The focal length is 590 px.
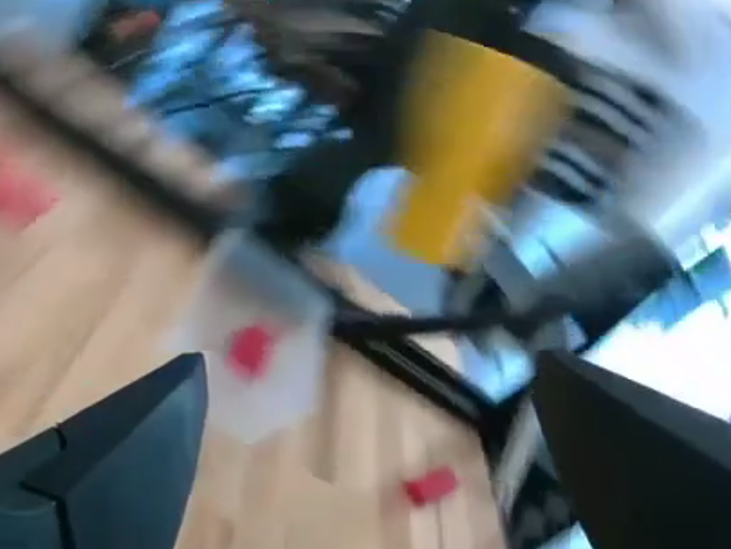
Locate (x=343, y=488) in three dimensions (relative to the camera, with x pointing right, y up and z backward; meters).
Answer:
(-0.020, -0.191, -0.521)

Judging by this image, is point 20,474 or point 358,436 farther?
point 358,436

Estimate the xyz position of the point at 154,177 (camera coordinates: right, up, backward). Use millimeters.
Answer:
(-243, 111, -653)

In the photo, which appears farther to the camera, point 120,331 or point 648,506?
point 120,331

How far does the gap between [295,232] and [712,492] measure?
590 mm

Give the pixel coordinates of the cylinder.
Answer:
(462,136)

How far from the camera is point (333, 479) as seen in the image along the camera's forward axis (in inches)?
20.47

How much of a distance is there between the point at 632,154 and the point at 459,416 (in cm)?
56.3

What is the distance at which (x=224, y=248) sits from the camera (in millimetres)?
649

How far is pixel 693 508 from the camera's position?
7.0 centimetres

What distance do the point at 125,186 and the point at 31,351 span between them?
0.281m

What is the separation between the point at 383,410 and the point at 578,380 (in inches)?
22.91

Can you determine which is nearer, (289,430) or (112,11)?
(289,430)

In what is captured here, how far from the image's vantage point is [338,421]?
0.587 m

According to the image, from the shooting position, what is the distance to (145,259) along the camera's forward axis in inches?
22.22

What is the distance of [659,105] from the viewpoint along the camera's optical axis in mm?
243

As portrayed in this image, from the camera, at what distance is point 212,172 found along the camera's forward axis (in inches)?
31.25

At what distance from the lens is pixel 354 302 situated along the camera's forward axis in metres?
0.802
